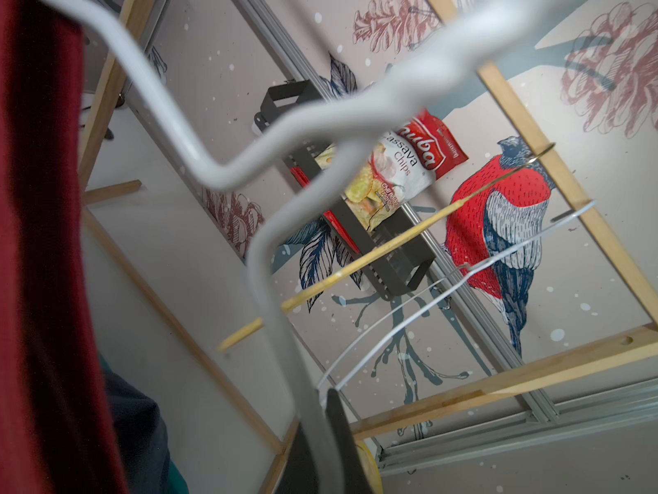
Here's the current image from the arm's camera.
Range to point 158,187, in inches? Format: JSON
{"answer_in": 25.6}
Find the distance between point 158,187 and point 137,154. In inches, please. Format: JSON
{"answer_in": 3.7}
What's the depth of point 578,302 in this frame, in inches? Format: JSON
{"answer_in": 21.0}
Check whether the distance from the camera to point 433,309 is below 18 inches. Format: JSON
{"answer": false}
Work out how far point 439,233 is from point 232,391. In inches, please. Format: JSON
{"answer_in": 20.2}
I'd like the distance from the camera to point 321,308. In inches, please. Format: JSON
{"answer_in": 29.7}
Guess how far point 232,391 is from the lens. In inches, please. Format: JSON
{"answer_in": 21.0}
